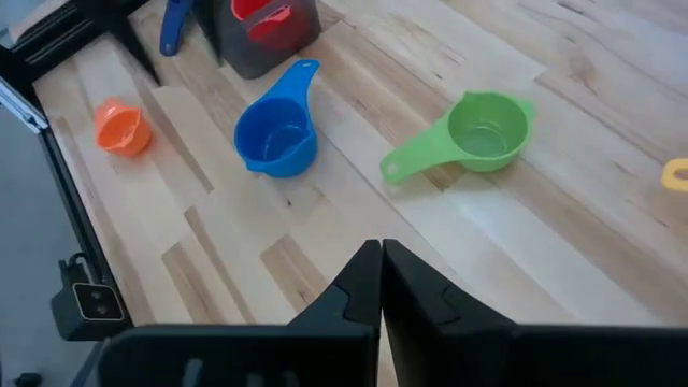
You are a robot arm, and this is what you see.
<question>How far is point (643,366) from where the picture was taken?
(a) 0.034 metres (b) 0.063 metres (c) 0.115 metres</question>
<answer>(a)</answer>
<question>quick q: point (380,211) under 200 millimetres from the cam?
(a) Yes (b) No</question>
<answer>(b)</answer>
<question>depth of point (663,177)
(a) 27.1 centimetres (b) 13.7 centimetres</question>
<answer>(a)</answer>
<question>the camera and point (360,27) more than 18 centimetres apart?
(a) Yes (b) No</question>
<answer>(a)</answer>
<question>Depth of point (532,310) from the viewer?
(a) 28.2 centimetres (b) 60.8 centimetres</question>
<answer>(a)</answer>
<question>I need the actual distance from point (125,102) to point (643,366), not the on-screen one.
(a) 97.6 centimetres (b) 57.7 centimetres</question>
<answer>(b)</answer>
